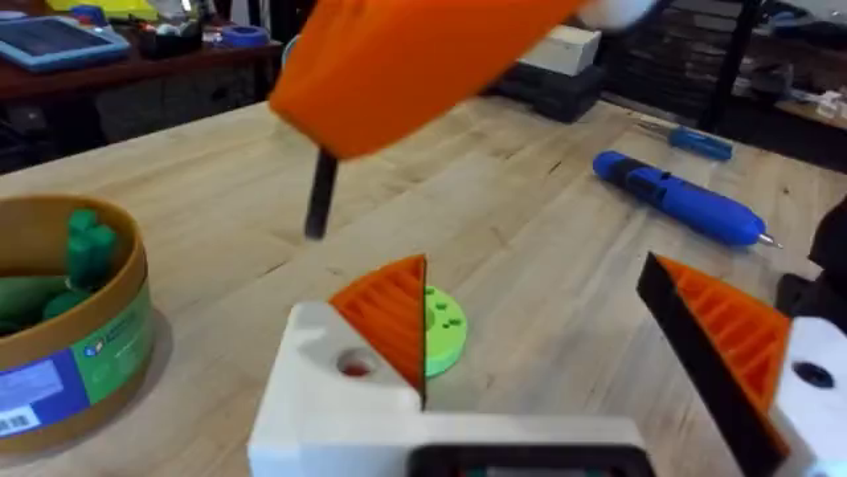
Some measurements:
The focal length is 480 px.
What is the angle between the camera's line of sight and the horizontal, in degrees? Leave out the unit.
35
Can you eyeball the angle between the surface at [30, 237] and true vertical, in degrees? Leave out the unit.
8
